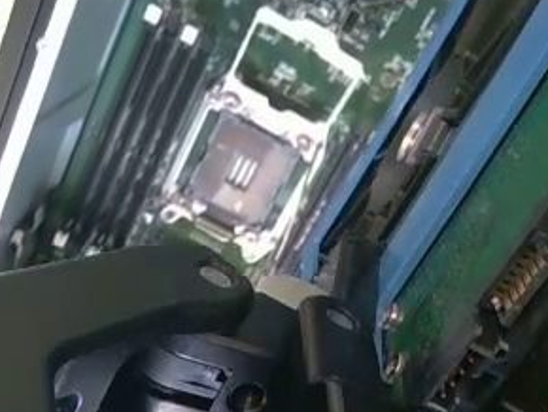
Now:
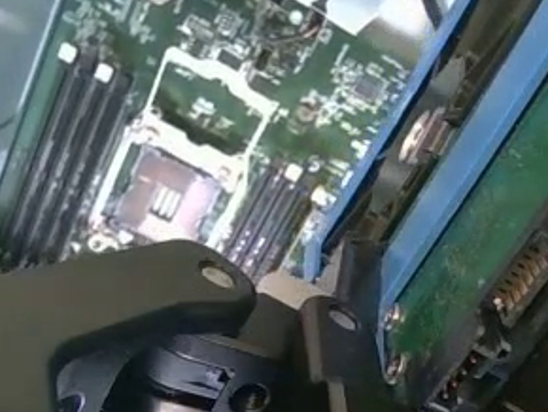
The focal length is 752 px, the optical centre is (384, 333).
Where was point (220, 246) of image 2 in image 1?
[295, 218]
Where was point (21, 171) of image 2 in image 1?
[96, 139]
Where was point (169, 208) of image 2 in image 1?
[244, 177]
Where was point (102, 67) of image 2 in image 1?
[188, 28]
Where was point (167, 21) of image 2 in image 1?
out of view
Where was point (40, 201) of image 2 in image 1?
[114, 170]
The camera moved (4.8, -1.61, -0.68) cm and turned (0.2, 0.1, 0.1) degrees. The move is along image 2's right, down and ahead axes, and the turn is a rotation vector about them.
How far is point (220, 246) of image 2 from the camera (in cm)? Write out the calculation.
Match in image 1: (295, 218)
Lens distortion: small
Corrected for the turn = (295, 218) rotated by (-0.2, -0.1, -0.1) degrees = (294, 221)
Parallax in x = 294 - 220 = 74 px
Pixels from centre = 294 - 384 = -90 px
Depth = (focal length · move right - pixels from centre · move ahead) / parallax = (752 · 4.8 - (-90) · (-0.68)) / 74 = (3609.6 - 61.2) / 74 = 3548.4 / 74 = 48.0 cm
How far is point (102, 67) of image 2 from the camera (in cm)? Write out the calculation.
Match in image 1: (188, 28)
Lens distortion: small
Corrected for the turn = (188, 28) rotated by (-0.2, -0.1, -0.1) degrees = (186, 31)
Parallax in x = 186 - 102 = 84 px
Pixels from centre = 186 - 384 = -198 px
Depth = (focal length · move right - pixels from centre · move ahead) / parallax = (752 · 4.8 - (-198) · (-0.68)) / 84 = (3609.6 - 134.64) / 84 = 3474.96 / 84 = 41.4 cm
